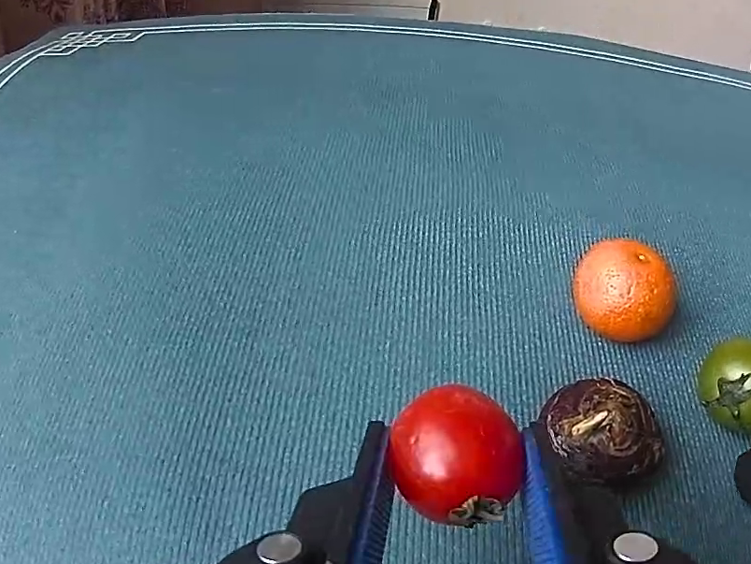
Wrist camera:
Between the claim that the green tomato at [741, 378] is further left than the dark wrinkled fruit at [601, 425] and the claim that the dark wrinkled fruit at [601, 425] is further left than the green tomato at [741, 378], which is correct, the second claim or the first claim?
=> The second claim.
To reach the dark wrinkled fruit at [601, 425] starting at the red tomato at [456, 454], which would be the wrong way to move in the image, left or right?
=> Left.
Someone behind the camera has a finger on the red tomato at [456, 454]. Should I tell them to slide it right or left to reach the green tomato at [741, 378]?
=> Right.
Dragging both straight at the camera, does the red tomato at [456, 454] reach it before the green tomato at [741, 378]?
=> Yes.
